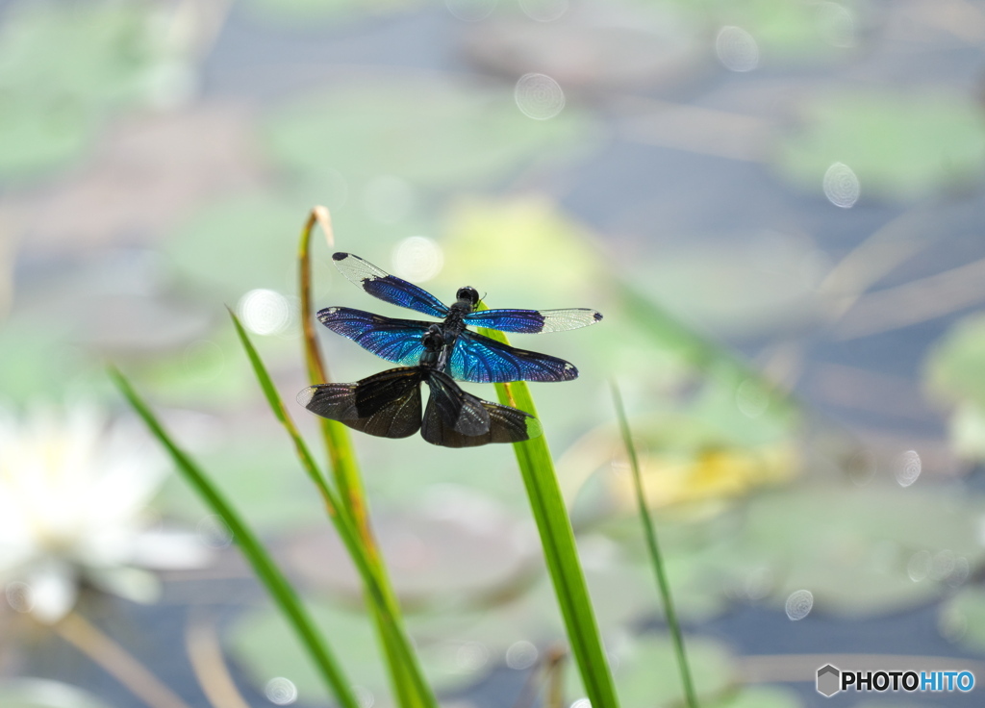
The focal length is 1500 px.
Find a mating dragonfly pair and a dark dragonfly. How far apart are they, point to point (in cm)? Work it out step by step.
Mating dragonfly pair: at (437, 363), depth ≈ 34.7 cm
Dark dragonfly: at (452, 328), depth ≈ 35.6 cm
Gap across the image ≈ 0.9 cm
Depth gap = 35.6 − 34.7 = 0.9 cm
Total distance = √(gap across the image² + depth gap²) = √(0.9² + 0.9²) = 1.3 cm
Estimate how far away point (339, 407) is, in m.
0.324
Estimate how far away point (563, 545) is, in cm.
36.6
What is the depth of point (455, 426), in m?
0.320
